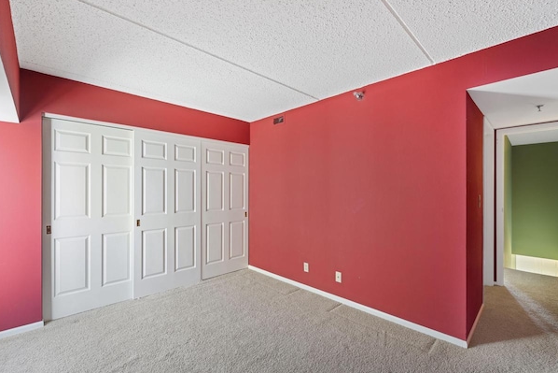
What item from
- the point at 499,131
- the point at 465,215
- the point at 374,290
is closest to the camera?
the point at 465,215

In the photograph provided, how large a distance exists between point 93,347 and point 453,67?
3.95 metres

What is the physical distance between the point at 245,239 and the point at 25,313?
2715 millimetres

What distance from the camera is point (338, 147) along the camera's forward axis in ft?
10.1

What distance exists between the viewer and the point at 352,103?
293 centimetres

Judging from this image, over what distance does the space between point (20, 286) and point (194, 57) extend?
2699mm

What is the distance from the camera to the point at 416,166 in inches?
96.4

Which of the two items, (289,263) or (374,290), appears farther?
(289,263)

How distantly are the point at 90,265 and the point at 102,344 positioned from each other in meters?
0.96

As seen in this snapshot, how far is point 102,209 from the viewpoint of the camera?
9.28 ft

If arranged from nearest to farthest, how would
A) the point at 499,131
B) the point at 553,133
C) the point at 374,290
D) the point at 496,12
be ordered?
the point at 496,12 < the point at 374,290 < the point at 499,131 < the point at 553,133

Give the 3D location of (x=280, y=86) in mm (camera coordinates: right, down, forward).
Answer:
(9, -1134, 2855)

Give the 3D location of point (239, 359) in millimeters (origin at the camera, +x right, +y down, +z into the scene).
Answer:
(-322, 1384, 1981)

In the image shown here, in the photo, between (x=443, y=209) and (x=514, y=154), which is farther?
(x=514, y=154)

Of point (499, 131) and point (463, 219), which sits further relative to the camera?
point (499, 131)

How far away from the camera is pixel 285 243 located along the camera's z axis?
12.2 feet

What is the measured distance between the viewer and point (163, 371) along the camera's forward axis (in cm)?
183

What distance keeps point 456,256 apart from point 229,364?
6.90 ft

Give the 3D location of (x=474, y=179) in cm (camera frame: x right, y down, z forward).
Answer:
(188, -7, 247)

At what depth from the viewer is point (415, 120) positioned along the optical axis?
246 cm

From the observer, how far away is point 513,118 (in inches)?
115

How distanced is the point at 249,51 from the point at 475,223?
2639 mm

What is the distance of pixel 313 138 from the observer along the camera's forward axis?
131 inches
